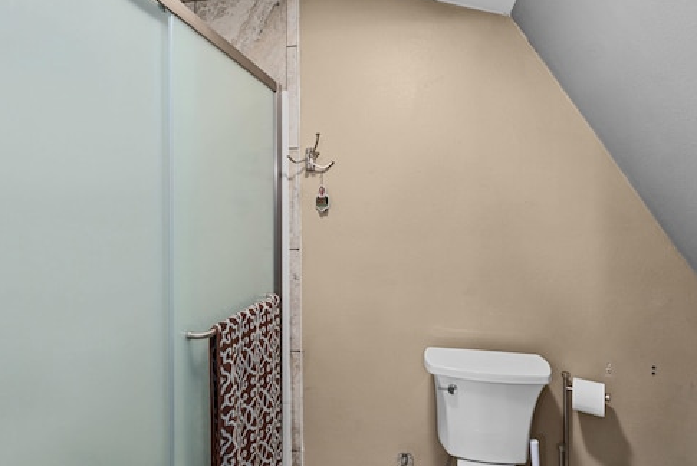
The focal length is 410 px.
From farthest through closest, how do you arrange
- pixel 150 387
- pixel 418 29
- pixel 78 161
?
pixel 418 29 → pixel 150 387 → pixel 78 161

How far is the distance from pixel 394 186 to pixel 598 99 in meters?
0.76

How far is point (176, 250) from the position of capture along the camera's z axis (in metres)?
1.09

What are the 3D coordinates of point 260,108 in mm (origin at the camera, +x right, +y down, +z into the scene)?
(-326, -467, 1534)

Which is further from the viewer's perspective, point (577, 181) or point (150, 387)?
point (577, 181)

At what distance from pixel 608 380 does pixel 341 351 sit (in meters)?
1.02

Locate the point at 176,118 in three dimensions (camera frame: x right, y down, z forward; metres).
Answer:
(-0.45, -0.30, 1.07)

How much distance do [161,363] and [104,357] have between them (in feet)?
0.64

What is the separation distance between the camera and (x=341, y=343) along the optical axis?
1693 millimetres

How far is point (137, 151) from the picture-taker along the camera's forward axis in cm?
97

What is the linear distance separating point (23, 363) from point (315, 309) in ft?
3.50

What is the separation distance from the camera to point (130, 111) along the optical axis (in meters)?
0.95

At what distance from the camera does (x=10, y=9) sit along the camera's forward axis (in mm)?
686

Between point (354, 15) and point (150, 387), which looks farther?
point (354, 15)

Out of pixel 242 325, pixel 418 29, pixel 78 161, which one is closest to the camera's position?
pixel 78 161

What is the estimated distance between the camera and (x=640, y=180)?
139cm

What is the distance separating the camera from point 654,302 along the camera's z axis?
147cm

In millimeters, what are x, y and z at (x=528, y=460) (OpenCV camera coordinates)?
(677, 853, 1539)

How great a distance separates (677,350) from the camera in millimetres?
1467

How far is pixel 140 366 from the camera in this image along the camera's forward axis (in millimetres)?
1004

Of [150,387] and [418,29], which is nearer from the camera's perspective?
[150,387]

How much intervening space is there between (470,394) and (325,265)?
0.73 m

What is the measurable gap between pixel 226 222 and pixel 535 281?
3.77ft
